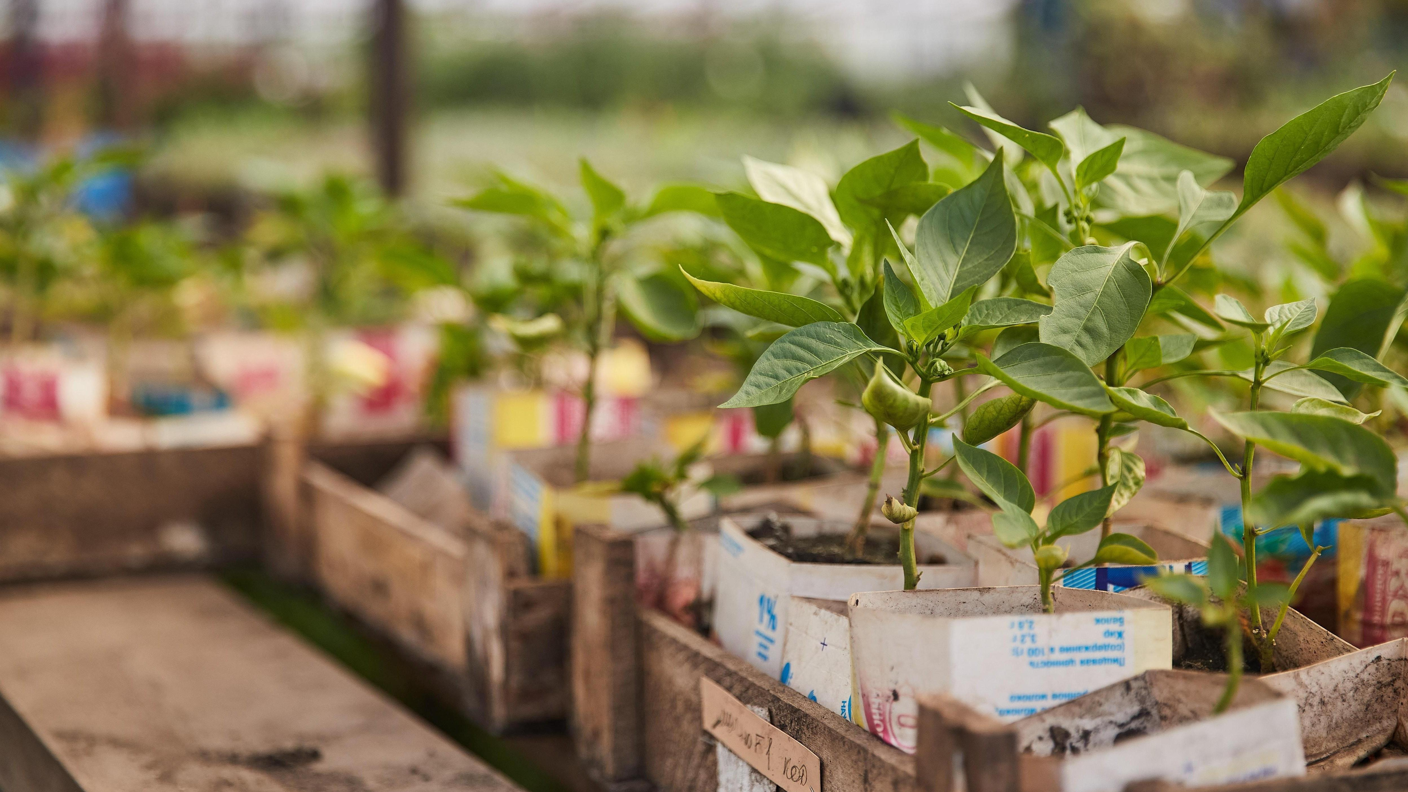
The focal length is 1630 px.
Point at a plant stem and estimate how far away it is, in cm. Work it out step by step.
Pixel: (1246, 520)
Edges: (1258, 337), (1263, 672)
Span in the image = √((1263 - 1258)² + (672 - 337)²) = 335 px
Actual span ≈ 10.3 cm
Depth = focal length · actual span / span in the image = 1630 · 10.3 / 335 = 50.1 cm
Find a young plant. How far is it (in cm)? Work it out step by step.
Pixel: (832, 257)
Edges: (827, 186), (852, 544)
Span in the image = √((852 - 827)² + (544 - 186)²) = 359 px
Actual span ≈ 12.2 cm
Depth = focal length · actual span / span in the image = 1630 · 12.2 / 359 = 55.4 cm
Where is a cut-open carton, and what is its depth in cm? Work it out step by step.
Pixel: (996, 648)
Edges: (855, 662), (1170, 631)
Span in the image = √((1170 - 855)² + (662 - 631)²) = 317 px
Actual span ≈ 9.0 cm
Depth = focal length · actual span / span in the image = 1630 · 9.0 / 317 = 46.3 cm
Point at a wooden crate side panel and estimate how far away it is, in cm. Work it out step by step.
Pixel: (389, 567)
Edges: (306, 470), (465, 660)
Span in the image = √((465 - 306)² + (660 - 470)²) = 248 px
Actual span ≈ 11.6 cm
Depth = focal length · actual span / span in the image = 1630 · 11.6 / 248 = 76.2 cm
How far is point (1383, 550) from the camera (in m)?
0.570
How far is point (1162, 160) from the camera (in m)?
0.569
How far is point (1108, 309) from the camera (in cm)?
47.7
